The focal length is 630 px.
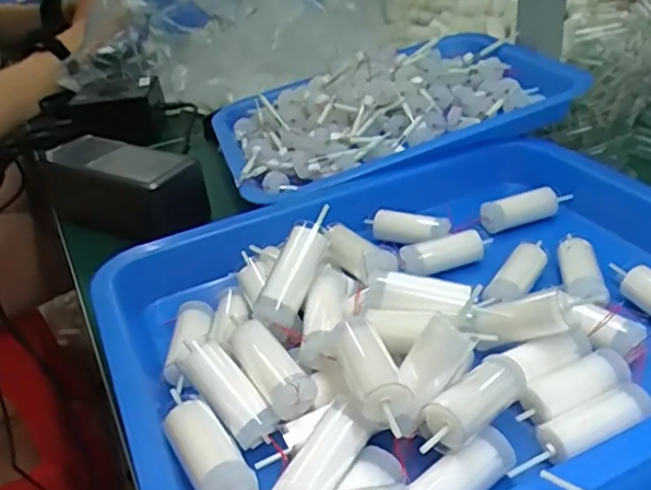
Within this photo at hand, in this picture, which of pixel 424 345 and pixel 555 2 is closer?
pixel 424 345

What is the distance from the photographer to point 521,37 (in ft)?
1.901

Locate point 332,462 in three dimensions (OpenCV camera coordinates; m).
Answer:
(0.003, 0.085, 0.248)

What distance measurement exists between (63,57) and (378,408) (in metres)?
0.605

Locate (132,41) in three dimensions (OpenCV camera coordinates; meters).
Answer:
(-0.245, -0.259, 0.802)

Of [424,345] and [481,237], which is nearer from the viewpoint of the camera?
[424,345]

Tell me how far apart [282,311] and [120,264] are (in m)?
0.126

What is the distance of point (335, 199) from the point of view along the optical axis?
1.418 ft

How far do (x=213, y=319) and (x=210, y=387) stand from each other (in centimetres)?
8.1

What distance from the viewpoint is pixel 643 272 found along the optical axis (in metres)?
0.343

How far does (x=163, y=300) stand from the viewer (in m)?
0.390

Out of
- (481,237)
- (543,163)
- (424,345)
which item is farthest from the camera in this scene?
(543,163)

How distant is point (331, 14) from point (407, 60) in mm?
186

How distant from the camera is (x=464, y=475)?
0.795 feet

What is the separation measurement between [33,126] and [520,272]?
22.58 inches

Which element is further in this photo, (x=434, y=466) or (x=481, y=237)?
(x=481, y=237)

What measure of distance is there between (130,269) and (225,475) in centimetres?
18.4

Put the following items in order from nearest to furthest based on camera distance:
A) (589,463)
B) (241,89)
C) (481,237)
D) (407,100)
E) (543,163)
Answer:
1. (589,463)
2. (481,237)
3. (543,163)
4. (407,100)
5. (241,89)

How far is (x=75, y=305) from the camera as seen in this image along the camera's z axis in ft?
4.165

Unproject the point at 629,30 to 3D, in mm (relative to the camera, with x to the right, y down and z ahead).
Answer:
(316, -223, 657)

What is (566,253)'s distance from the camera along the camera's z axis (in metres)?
0.364

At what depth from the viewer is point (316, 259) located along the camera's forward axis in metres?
0.316

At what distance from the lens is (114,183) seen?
0.443m
